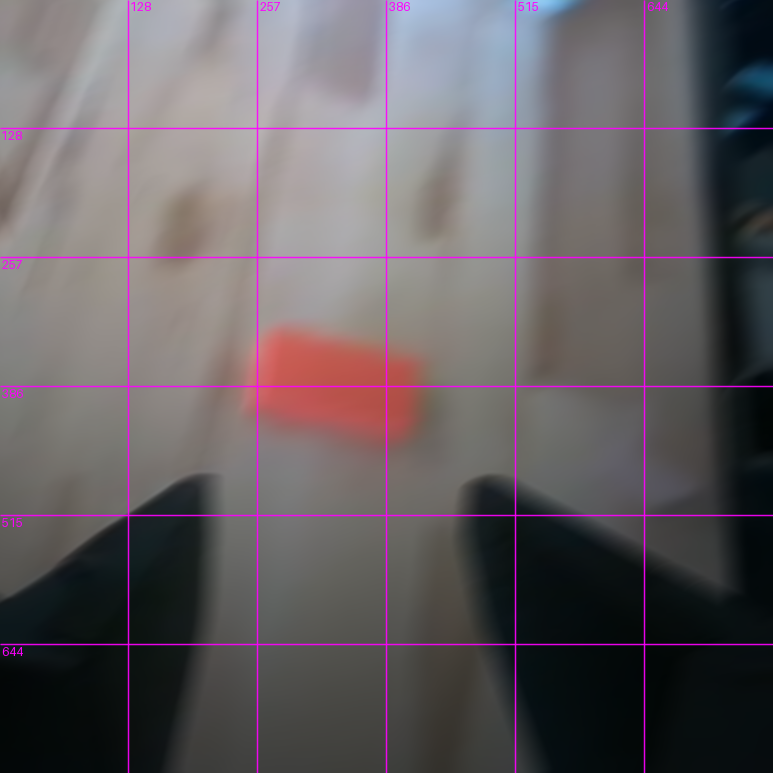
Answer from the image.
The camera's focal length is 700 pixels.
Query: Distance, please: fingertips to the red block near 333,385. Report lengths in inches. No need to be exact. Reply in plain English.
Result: The gap is 6 in.
